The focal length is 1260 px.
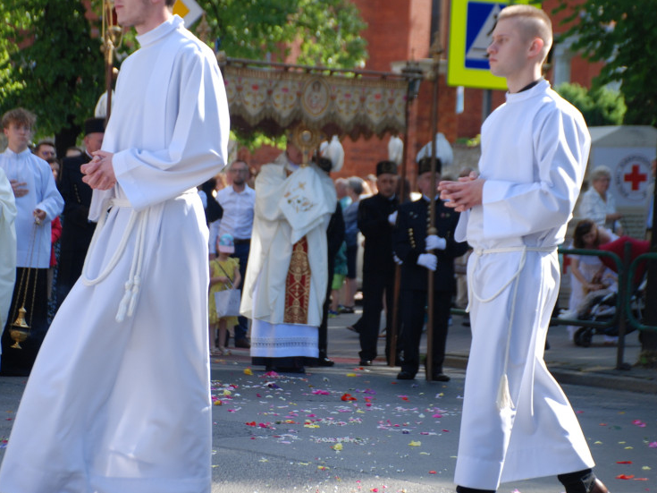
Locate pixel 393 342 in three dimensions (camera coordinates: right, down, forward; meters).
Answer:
(0.64, 0.93, 12.27)

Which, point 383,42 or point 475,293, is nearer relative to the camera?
point 475,293

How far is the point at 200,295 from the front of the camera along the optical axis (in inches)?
191

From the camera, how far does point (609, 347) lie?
13.6 meters

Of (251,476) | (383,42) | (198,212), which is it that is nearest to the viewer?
(198,212)

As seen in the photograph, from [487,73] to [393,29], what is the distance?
25.0m

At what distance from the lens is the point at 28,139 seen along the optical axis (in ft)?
34.6

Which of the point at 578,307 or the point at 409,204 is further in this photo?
the point at 578,307

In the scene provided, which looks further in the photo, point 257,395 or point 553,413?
point 257,395

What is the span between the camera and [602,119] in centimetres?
3828

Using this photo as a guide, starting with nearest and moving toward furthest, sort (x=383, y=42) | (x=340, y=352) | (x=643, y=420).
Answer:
1. (x=643, y=420)
2. (x=340, y=352)
3. (x=383, y=42)

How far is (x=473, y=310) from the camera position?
520cm

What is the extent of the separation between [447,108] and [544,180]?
2477 cm

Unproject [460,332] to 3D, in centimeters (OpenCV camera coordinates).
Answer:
(165, 107, 1571)

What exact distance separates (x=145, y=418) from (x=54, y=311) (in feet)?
24.0

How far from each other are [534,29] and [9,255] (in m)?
5.72

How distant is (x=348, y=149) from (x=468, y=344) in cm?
1938

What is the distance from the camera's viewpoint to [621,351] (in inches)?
450

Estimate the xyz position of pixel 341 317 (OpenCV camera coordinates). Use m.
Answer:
(0.18, 1.02, 18.10)

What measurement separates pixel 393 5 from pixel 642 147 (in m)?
20.4

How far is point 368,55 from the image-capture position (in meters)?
36.6

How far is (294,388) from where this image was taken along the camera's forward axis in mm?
10016

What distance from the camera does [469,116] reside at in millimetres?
39673
